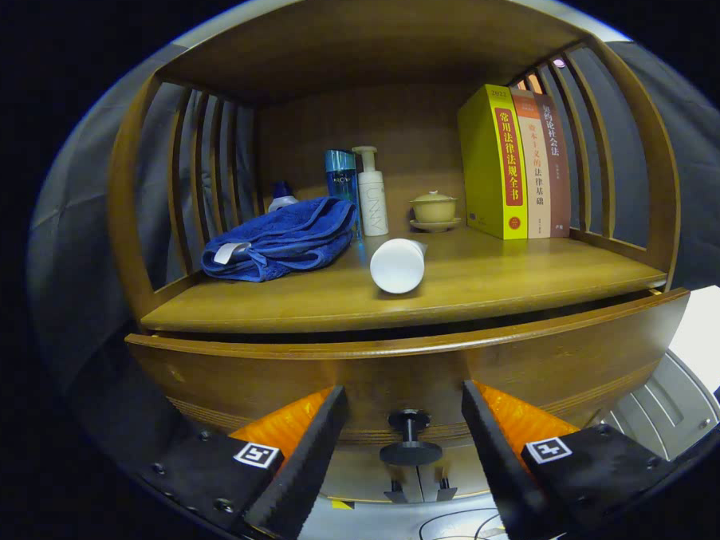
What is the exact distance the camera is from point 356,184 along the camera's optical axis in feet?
1.431

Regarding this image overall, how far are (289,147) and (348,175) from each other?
0.589ft

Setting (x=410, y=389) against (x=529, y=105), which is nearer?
(x=410, y=389)

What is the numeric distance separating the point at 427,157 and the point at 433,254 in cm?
28.5

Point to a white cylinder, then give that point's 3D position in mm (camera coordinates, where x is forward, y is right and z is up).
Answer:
(398,265), at (179, 26, 4)

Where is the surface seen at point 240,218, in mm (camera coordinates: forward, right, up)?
(441, -224, 109)

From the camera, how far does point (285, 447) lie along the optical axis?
75 mm

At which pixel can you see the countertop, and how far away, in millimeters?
[509, 287], 167 millimeters

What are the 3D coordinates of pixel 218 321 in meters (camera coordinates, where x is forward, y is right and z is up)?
(0.190, -0.120, -0.045)

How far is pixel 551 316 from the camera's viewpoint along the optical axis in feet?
0.479

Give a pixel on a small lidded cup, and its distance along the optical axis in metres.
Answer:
(434, 209), 0.399 metres

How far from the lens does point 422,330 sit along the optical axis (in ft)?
0.529

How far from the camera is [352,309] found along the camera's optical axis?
0.573ft

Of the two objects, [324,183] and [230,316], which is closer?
[230,316]

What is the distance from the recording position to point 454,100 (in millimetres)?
403

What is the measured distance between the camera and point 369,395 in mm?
125

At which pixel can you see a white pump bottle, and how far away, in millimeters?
(371,191), 441 millimeters

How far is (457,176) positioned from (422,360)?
453 mm

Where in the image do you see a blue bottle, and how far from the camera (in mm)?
(341, 175), 419 mm

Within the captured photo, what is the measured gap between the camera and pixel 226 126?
0.362m

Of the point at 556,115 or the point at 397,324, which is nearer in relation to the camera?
the point at 397,324

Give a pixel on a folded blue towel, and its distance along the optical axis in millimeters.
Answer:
(281, 239), 273 millimeters

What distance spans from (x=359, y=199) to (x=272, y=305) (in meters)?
0.313
